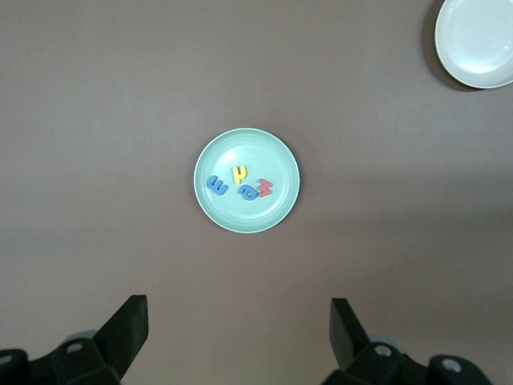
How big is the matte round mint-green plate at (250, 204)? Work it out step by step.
Actual size: about 19.9 cm
Edges: (246, 128), (246, 233)
Size in pixels = 233 - 128 = 105 px
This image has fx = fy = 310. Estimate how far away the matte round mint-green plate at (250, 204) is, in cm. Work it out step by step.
Depth = focal length * actual size / size in pixels = 310 * 19.9 / 105 = 58.8 cm
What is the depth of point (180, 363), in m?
0.678
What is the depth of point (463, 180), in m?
0.610
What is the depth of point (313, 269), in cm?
64.1
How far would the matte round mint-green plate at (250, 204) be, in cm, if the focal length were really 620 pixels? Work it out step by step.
Depth = focal length * actual size / size in pixels = 620 * 19.9 / 105 = 117.5 cm
